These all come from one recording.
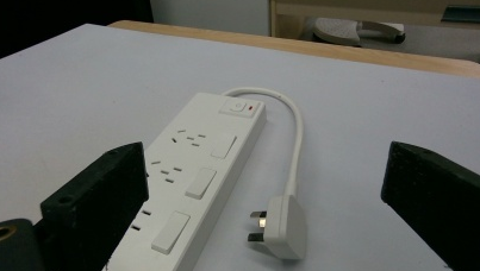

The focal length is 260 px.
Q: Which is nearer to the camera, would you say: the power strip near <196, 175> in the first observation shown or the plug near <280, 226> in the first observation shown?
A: the plug
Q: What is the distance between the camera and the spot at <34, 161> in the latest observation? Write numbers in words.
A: twenty-eight centimetres
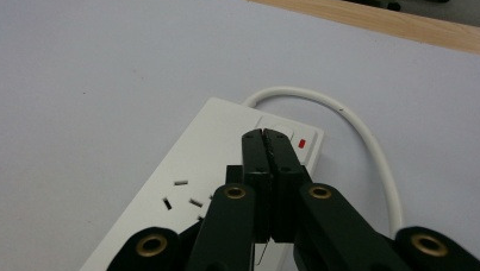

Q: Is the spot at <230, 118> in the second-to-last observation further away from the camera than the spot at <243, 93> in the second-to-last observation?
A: no
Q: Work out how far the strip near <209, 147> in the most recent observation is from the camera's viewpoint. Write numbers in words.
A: sixteen centimetres
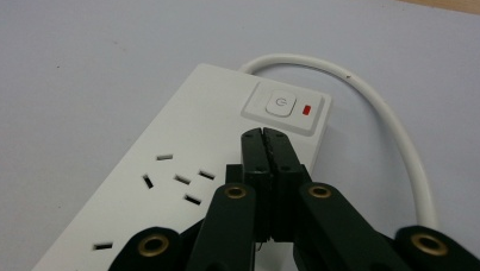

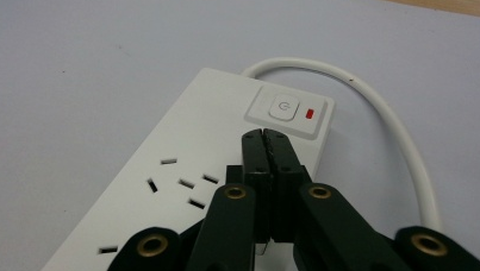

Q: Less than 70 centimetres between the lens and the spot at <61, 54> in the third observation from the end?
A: yes
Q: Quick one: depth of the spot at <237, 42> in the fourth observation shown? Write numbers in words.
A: twenty-two centimetres
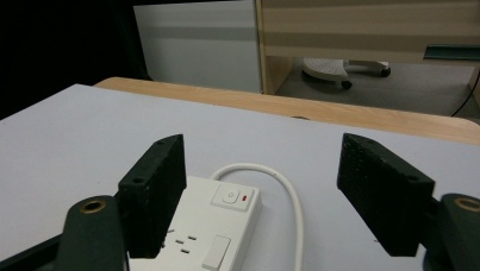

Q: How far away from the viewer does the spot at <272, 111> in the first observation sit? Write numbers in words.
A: thirty-one centimetres
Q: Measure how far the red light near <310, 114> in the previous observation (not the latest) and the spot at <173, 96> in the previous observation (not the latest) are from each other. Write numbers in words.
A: ten centimetres
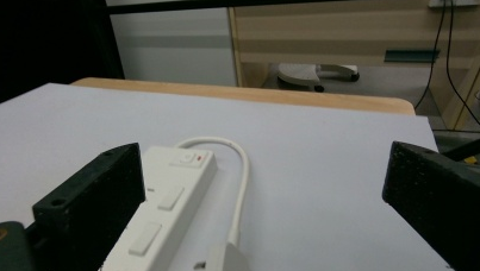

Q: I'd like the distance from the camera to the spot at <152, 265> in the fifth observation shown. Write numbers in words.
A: twenty-one centimetres
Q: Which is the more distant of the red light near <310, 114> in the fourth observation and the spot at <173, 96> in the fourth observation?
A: the spot at <173, 96> in the fourth observation
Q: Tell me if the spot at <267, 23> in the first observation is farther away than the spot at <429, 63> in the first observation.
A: yes
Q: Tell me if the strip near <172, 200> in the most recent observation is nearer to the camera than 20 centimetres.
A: no
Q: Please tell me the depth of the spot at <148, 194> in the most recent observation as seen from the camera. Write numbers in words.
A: twenty-five centimetres
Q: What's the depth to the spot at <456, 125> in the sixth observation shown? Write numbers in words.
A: one hundred twenty-eight centimetres
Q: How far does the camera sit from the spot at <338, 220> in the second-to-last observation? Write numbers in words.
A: twenty-five centimetres
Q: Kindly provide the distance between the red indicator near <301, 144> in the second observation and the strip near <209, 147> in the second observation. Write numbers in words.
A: six centimetres
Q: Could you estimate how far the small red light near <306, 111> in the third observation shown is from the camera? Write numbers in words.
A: thirteen centimetres
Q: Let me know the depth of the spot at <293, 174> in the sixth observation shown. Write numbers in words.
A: twenty-nine centimetres
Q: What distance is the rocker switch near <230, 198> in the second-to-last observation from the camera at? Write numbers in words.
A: twenty-five centimetres
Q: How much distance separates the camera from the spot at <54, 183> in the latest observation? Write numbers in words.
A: thirty-one centimetres
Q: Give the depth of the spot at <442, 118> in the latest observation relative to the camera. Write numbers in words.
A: one hundred forty centimetres
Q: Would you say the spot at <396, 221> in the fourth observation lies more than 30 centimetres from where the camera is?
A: no
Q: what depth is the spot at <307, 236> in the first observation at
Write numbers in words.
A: nineteen centimetres
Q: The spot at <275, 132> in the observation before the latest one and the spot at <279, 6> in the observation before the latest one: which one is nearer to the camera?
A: the spot at <275, 132> in the observation before the latest one
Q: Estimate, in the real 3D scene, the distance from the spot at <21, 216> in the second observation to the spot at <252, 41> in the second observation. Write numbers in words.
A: twenty-four centimetres
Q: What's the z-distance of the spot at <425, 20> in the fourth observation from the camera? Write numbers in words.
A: twenty-two centimetres
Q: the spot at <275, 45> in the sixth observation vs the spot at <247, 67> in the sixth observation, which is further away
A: the spot at <247, 67> in the sixth observation
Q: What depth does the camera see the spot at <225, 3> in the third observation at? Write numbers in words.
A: twenty-six centimetres
